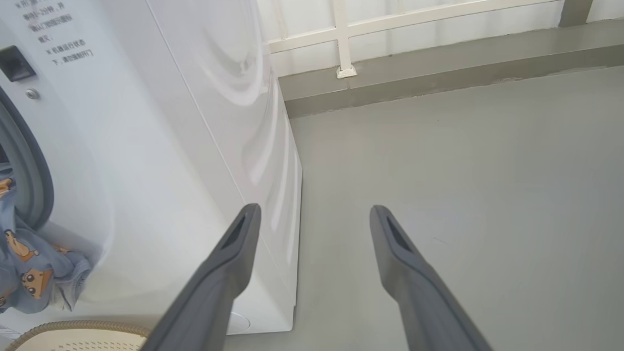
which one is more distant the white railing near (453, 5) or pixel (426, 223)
The white railing near (453, 5) is farther.
